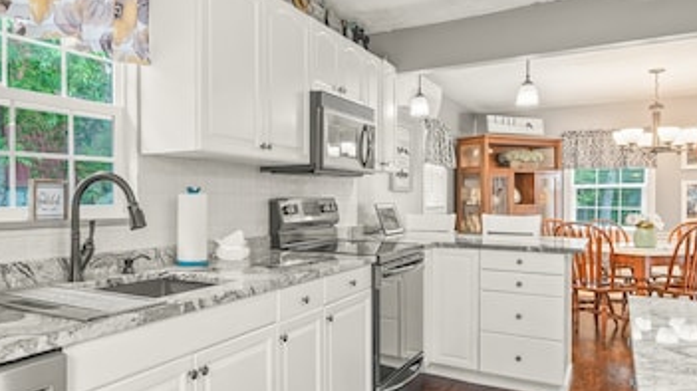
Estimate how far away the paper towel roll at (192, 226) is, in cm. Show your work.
Endpoints: (192, 186), (192, 266)
True size ≈ 33.6 cm
Size in pixels = 266 - 186 = 80 px
Focal length ≈ 570 px
Depth = focal length · true size / size in pixels = 570 · 33.6 / 80 = 239.4 cm
